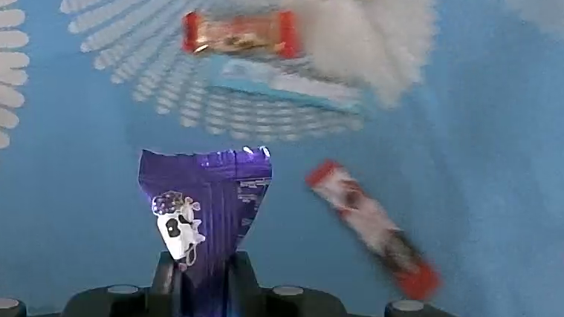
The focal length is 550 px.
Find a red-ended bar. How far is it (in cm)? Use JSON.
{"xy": [241, 33], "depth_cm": 35.4}
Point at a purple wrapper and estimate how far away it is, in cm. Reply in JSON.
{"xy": [203, 207], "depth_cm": 14.7}
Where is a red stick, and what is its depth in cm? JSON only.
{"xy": [374, 229], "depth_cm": 31.0}
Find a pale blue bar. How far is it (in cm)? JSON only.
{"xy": [282, 85], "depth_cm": 34.2}
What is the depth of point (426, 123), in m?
0.34
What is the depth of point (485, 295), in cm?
29.7
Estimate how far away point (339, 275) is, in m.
0.30
